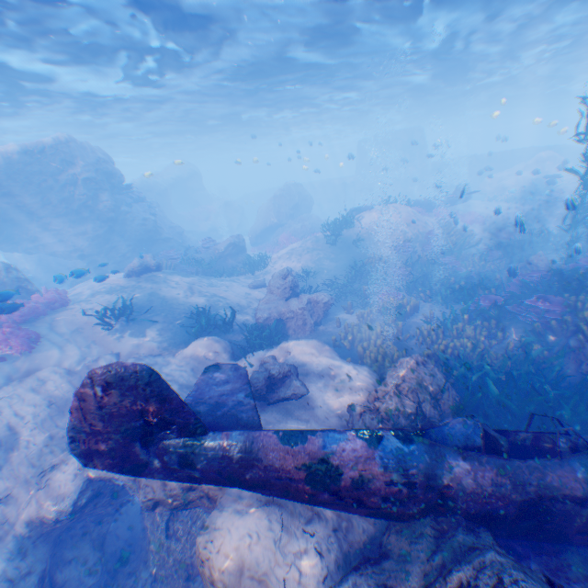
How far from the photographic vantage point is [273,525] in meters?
4.46

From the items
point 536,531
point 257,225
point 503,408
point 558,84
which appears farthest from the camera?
point 558,84

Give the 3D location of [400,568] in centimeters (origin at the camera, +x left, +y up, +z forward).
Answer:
(-138, -357, 383)

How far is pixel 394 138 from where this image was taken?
136 feet

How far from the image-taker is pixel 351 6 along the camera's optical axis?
1300 cm

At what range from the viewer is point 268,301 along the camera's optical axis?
1262cm

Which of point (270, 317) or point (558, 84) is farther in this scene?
point (558, 84)

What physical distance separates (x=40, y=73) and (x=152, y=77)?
18.2ft

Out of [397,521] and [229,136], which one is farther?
[229,136]

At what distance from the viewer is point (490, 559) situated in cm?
303

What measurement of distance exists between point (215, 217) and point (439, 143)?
25471mm

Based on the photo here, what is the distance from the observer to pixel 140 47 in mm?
14211

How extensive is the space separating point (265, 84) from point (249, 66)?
12.7 ft

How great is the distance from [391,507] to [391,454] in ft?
2.57

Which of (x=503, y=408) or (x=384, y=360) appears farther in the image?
(x=384, y=360)

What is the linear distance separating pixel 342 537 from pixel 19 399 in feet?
31.6

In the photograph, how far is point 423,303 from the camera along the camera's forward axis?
13.3 meters

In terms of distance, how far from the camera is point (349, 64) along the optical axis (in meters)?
19.6

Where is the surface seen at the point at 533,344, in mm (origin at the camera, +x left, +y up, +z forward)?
(-6850, -1459, 8414)

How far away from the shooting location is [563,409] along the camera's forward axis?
5984 mm

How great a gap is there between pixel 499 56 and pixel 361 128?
2629 cm

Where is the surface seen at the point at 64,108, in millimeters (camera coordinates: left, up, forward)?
(16654, 13450, 21359)

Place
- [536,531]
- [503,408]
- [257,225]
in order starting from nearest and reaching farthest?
1. [536,531]
2. [503,408]
3. [257,225]
